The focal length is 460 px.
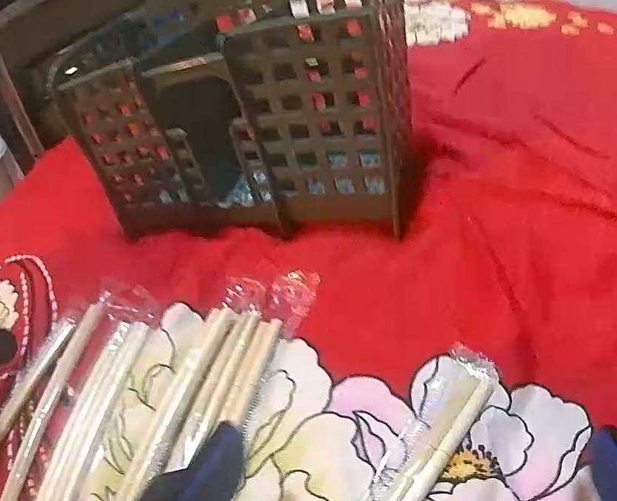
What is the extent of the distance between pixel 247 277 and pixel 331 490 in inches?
4.14

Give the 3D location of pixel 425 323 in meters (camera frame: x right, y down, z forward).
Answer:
(0.045, 0.028, 0.170)

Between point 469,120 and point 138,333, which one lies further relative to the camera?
point 469,120

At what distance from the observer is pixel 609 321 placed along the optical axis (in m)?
0.143

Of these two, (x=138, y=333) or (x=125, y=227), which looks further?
(x=125, y=227)

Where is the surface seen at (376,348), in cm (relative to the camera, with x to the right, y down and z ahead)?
(2.5, 3.7, 16.9)

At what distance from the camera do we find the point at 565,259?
6.47 inches

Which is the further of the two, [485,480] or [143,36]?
[143,36]

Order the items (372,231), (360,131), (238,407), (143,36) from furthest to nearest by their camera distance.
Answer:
(143,36) > (372,231) > (360,131) > (238,407)

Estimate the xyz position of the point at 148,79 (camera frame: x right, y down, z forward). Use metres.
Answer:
(-0.077, -0.078, 0.192)

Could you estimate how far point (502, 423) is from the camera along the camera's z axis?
0.133 m

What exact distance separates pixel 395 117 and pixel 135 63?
0.122 meters

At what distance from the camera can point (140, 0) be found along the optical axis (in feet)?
3.894

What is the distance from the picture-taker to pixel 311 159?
208 mm

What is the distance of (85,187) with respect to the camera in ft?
1.138

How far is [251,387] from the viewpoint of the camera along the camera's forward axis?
0.170 metres

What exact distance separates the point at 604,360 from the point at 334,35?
6.12 inches

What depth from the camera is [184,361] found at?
184mm

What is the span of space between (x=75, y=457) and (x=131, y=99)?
16.2 centimetres

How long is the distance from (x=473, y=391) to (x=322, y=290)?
0.079 m

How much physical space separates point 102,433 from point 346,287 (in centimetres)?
12.4

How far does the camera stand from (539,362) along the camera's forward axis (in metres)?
0.143

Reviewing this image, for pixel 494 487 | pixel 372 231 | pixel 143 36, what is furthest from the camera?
pixel 143 36
